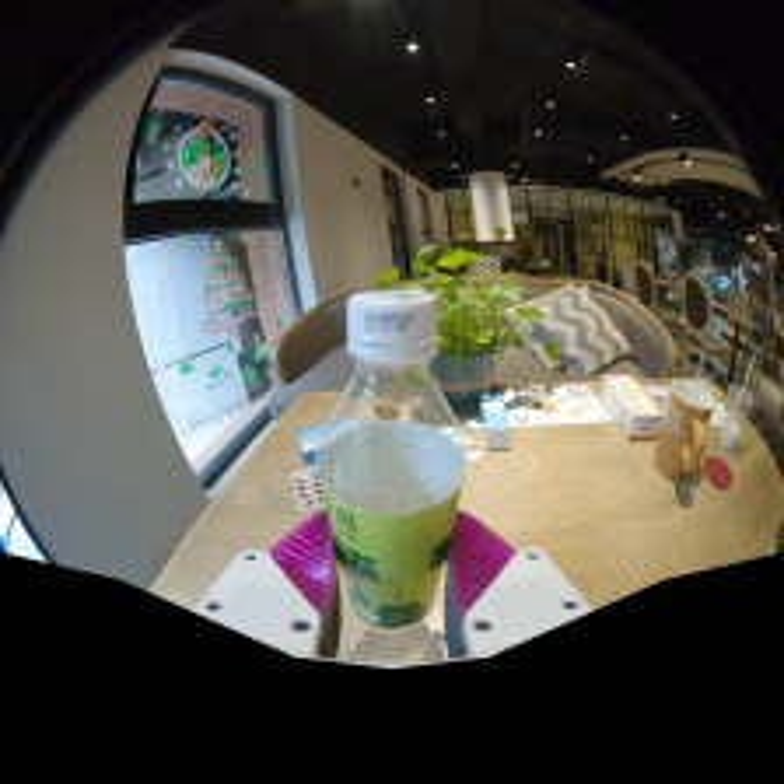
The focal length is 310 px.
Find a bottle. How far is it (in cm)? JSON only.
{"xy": [390, 456], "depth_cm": 9.0}
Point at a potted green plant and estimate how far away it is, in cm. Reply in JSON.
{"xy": [474, 330], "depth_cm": 47.7}
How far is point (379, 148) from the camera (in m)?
2.752
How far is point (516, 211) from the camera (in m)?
4.977
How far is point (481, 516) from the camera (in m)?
0.339
